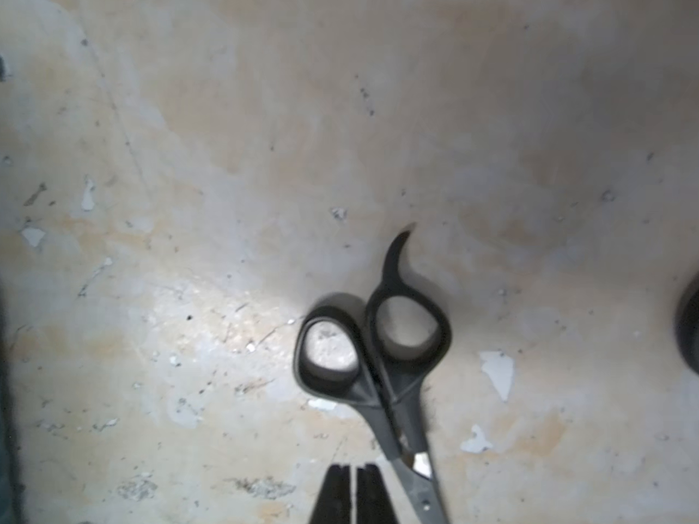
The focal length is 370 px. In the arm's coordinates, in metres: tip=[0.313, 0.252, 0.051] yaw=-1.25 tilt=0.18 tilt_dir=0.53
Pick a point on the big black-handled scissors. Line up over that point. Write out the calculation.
Big black-handled scissors: pixel (381, 385)
Where the gripper would land: (345, 402)
Offset right in the picture ≈ 0.012 m
Offset up in the picture ≈ 0.005 m
Picture right, in the arm's axes = (cos(yaw), sin(yaw)) = (cos(-1.25), sin(-1.25)) = (0.315, -0.949)
Picture up, in the arm's axes = (-sin(yaw), cos(yaw)) = (0.949, 0.315)
Move = offset right × picture right + offset up × picture up = 0.012 × (0.315, -0.949) + 0.005 × (0.949, 0.315) = (0.009, -0.010) m
Target = tip + move = (0.313, 0.252) + (0.009, -0.010) = (0.322, 0.242) m
Distance to move = √(0.009² + (-0.010)²) = 0.013 m
Already lined up (within 0.02 m)? 0.013 < 0.02, so yes
